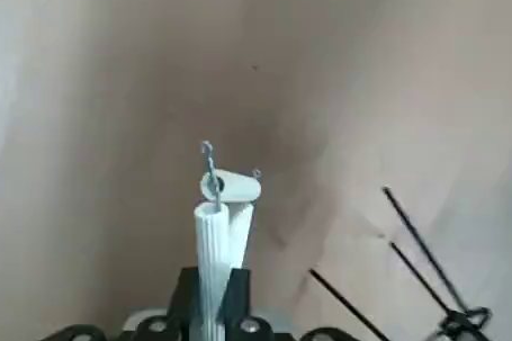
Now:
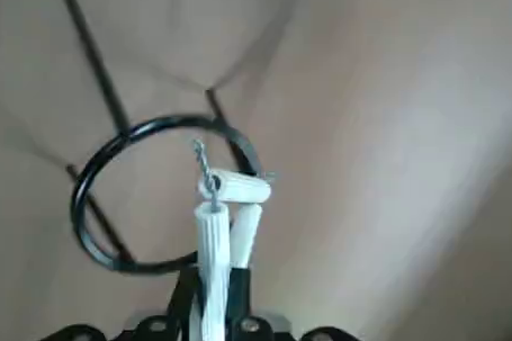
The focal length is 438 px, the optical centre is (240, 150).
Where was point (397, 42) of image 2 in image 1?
[501, 212]
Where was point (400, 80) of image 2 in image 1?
[504, 235]
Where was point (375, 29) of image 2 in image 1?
[487, 205]
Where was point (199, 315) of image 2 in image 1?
moved
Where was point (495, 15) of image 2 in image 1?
out of view
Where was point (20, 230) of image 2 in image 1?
hidden
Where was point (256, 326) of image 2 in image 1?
on the gripper
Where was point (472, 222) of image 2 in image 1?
out of view
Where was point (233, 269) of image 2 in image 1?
on the gripper
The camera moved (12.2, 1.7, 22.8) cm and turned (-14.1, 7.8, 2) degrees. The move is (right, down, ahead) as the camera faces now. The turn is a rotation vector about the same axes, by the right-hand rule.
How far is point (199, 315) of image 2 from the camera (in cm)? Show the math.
In image 1: it moved, so can't triangulate
Depth ≈ 14.1 cm
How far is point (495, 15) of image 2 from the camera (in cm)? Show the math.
In image 1: out of view, so can't triangulate
Depth ≈ 38.9 cm
